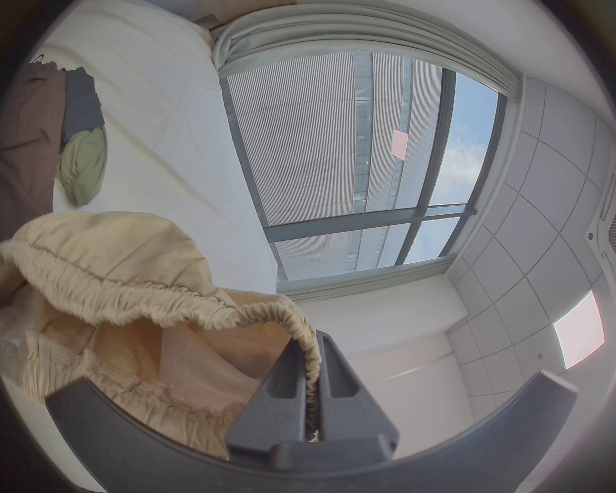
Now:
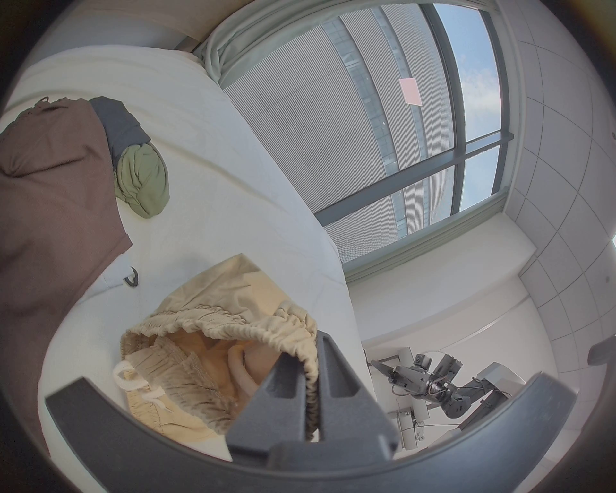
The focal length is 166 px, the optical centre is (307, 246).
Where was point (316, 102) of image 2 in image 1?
[307, 120]
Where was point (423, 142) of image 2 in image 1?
[395, 191]
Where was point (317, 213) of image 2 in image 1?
[271, 227]
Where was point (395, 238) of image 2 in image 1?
[342, 271]
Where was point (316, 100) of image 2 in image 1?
[309, 119]
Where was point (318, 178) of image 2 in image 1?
[284, 193]
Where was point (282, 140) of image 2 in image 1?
[262, 144]
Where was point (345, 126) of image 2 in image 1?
[326, 154]
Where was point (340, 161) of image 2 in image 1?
[311, 185]
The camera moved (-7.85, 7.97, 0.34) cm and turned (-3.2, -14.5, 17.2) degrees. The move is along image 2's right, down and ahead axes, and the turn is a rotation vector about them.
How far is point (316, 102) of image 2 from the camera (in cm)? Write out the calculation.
Match in image 1: (307, 120)
Lens distortion: too large to triangulate
Depth by eye: about 87.8 cm
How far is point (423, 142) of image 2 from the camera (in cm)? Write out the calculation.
Match in image 1: (395, 191)
Lens distortion: too large to triangulate
Depth by eye: about 112.5 cm
